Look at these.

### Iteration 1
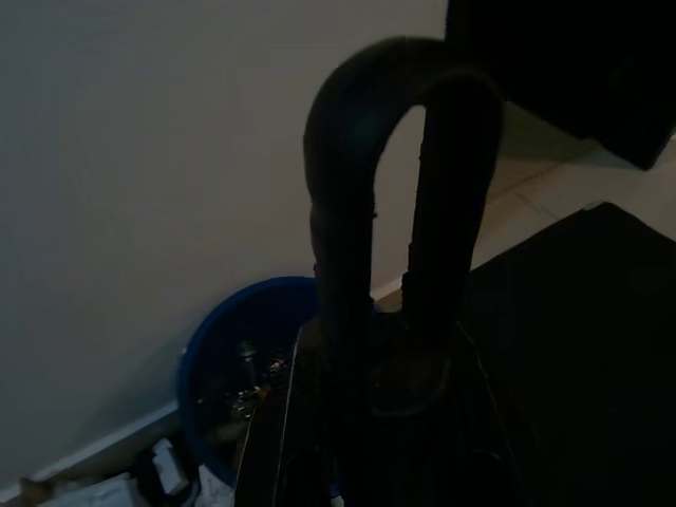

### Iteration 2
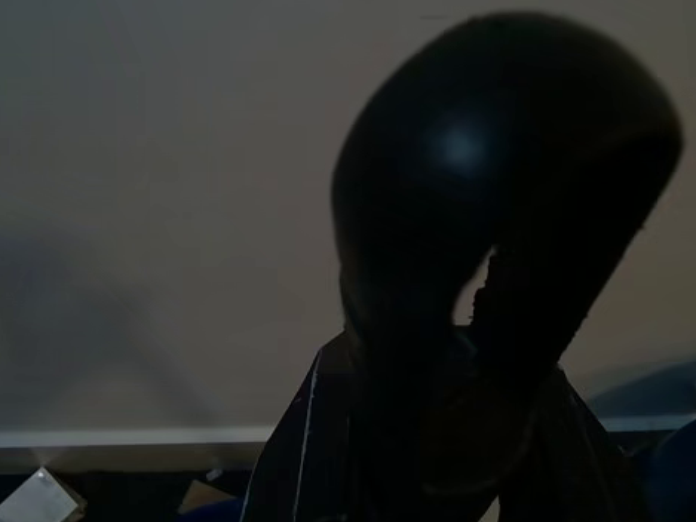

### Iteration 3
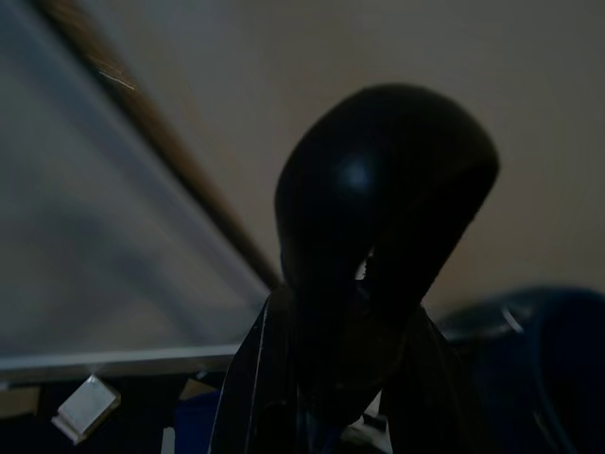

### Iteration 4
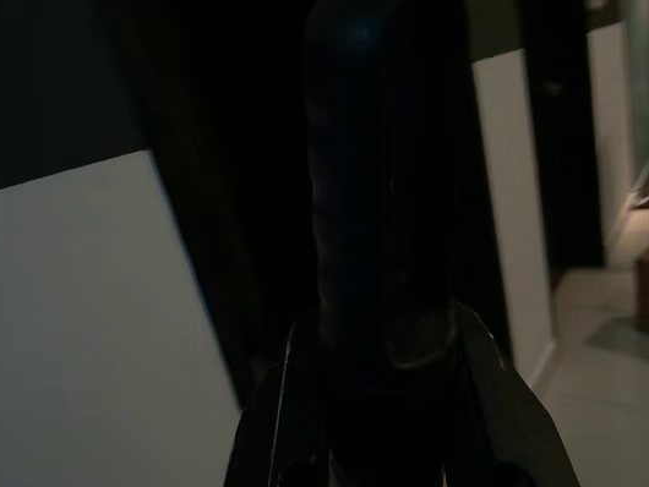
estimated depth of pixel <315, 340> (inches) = 3.1
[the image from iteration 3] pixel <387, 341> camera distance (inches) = 2.7
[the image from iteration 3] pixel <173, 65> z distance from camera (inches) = 8.7
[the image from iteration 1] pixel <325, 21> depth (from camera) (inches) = 16.5
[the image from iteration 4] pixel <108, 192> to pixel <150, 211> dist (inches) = 1.7
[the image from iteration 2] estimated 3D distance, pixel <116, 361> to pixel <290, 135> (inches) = 11.4
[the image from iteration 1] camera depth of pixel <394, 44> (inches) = 2.5
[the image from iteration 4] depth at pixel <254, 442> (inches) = 2.6
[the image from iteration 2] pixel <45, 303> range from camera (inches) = 15.9
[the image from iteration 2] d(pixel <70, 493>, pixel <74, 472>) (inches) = 0.9
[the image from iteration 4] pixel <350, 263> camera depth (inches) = 2.6
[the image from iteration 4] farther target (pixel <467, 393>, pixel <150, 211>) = pixel <150, 211>
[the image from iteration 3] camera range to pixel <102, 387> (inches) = 25.0
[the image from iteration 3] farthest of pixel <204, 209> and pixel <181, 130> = pixel <204, 209>
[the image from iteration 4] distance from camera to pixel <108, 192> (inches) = 16.9
